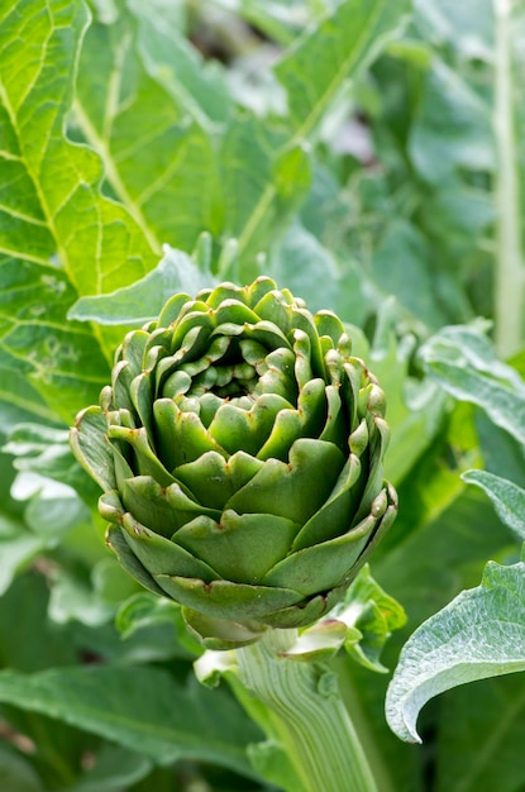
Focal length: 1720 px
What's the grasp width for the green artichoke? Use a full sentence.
The green artichoke is approximately 10.0 centimetres in width.
